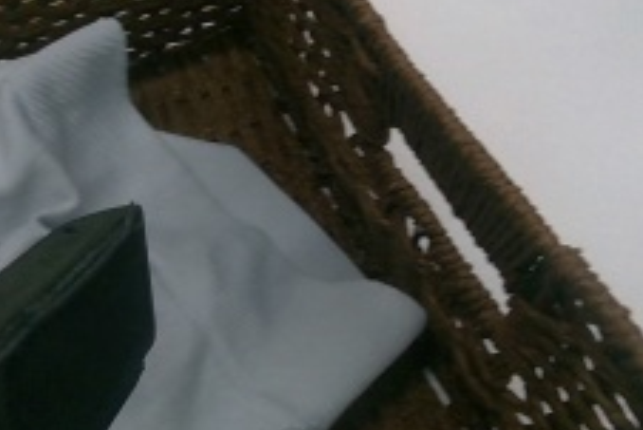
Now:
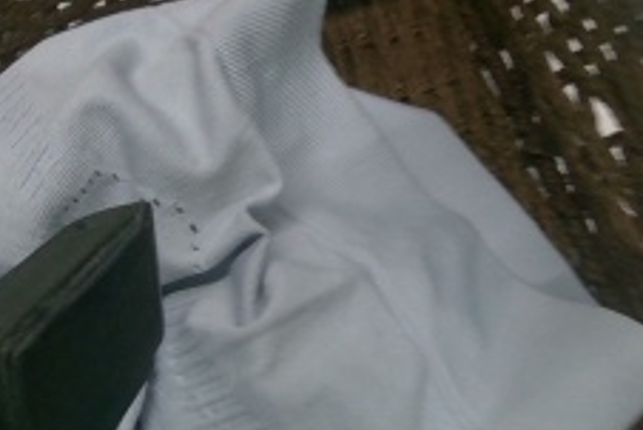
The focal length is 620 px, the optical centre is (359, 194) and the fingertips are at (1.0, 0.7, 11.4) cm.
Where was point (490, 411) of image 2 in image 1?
[262, 374]
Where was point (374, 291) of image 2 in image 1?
[158, 284]
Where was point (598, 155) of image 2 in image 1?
[347, 155]
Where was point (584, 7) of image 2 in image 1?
[320, 39]
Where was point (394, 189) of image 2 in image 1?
[196, 209]
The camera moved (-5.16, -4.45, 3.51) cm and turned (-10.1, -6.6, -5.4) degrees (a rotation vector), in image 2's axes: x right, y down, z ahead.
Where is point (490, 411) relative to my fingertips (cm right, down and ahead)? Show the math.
Same point in image 1: (262, 374)
Lens distortion: small
With the camera's turn undone = (262, 374) rotated by (10.1, 6.6, 5.4) degrees = (326, 253)
Shift in x = 326 - 490 = -164 px
Pixels from centre = 326 - 359 = -33 px
Depth = (focal length × move right - pixels from centre × move ahead) / shift = (620 × (-5.16) - (-33) × 3.51) / (-164) = (-3199.2 - (-115.83)) / (-164) = -3083.37 / (-164) = 18.8 cm
Right of the camera = (x - centre x) × depth / focal length = (490 - 359) × 18.8 / 620 = 4.0 cm
Down from the camera = (y - centre y) × depth / focal length = (411 - 194) × 18.8 / 620 = 6.6 cm
Offset = (right, down, depth) - fingertips = (4.0, 6.6, 18.8) - (1.0, 0.7, 11.4) = (3.0, 5.9, 7.4) cm
Between the fingers? no
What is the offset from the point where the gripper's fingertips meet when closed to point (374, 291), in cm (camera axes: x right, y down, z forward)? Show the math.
Same point in image 1: (158, 284)
Lens distortion: small
With the camera's turn undone = (158, 284) rotated by (10.1, 6.6, 5.4) degrees = (233, 158)
Shift in x = 233 - 374 = -141 px
Pixels from centre = 233 - 359 = -126 px
Depth = (focal length × move right - pixels from centre × move ahead) / shift = (620 × (-5.16) - (-126) × 3.51) / (-141) = (-3199.2 - (-442.26)) / (-141) = -2756.94 / (-141) = 19.6 cm
Right of the camera = (x - centre x) × depth / focal length = (374 - 359) × 19.6 / 620 = 0.5 cm
Down from the camera = (y - centre y) × depth / focal length = (291 - 194) × 19.6 / 620 = 3.1 cm
Offset = (right, down, depth) - fingertips = (0.5, 3.1, 19.6) - (1.0, 0.7, 11.4) = (-0.5, 2.4, 8.2) cm
Between the fingers? no
